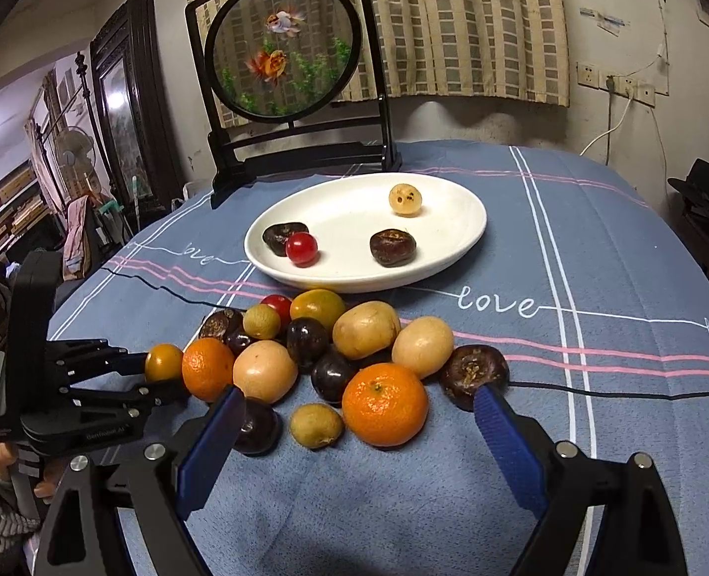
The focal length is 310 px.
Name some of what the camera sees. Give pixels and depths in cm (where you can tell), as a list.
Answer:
- standing fan [71,153]
- blue striped cloth [589,256]: 23.2 cm
- dark hat [708,180]
- checked curtain [465,33]
- black stand [305,155]: 52.3 cm
- round screen [283,48]: 39.4 cm

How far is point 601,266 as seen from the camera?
21.8cm

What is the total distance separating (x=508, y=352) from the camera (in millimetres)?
185

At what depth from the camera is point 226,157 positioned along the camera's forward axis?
561mm

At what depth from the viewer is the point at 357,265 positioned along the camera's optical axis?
0.29 m

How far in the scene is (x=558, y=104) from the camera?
0.65 m

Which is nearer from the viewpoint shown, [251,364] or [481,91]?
[251,364]

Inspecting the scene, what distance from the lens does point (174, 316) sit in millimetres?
284

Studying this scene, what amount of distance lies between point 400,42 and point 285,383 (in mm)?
1052

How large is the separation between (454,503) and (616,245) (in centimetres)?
30.1

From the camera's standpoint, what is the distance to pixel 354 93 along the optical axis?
0.85 metres

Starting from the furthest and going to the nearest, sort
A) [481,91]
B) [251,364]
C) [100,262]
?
[100,262] > [481,91] > [251,364]

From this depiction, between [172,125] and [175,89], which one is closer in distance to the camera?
[175,89]

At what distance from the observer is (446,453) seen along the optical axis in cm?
14.2

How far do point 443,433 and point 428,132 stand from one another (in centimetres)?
110.1

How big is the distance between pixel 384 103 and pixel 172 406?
48.1 centimetres

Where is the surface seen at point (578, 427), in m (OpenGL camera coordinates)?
(0.130, -0.079, -0.128)

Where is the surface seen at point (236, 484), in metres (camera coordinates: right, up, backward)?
(-0.070, -0.113, -0.142)
